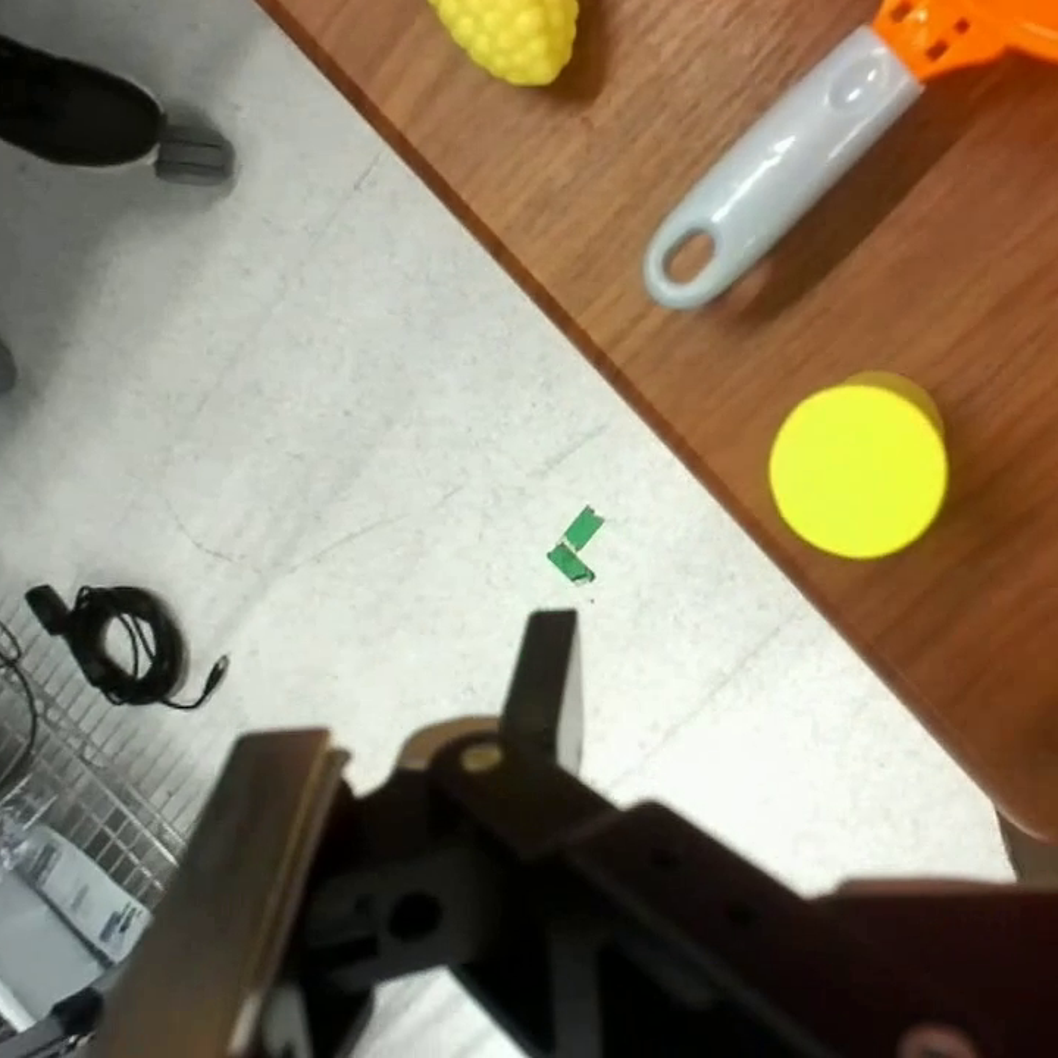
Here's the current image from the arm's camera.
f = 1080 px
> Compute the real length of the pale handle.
6.4 cm
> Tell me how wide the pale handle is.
1.8 cm
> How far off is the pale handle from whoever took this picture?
20.2 cm
